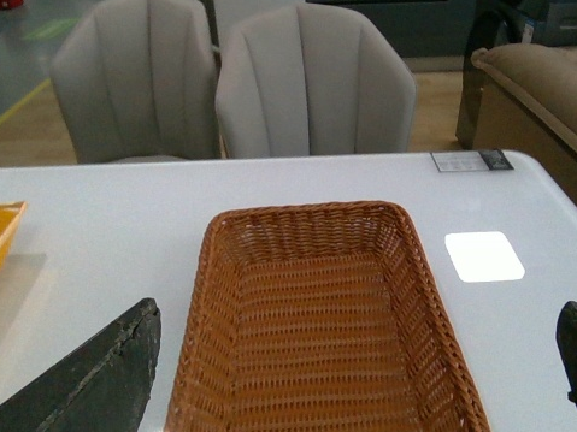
How far is the surface at 28,240 from me, looking through this camera?
[A] 1297 mm
[B] 706 mm
Answer:
[B] 706 mm
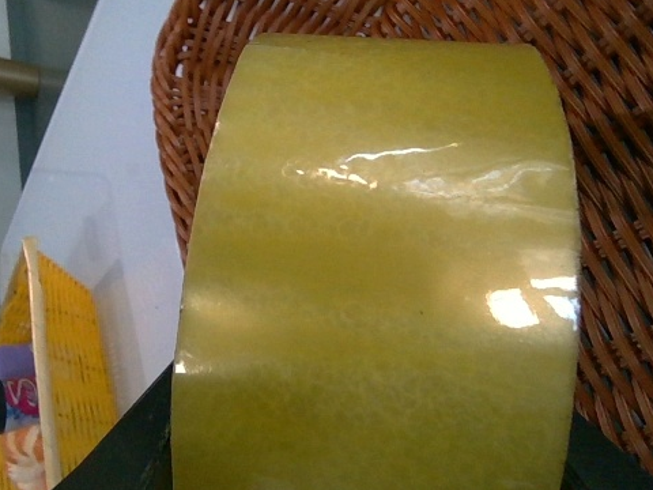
How far is the surface at 165,56 from me, looking through this camera?
[A] 113 mm
[B] 215 mm
[C] 407 mm
Answer:
[B] 215 mm
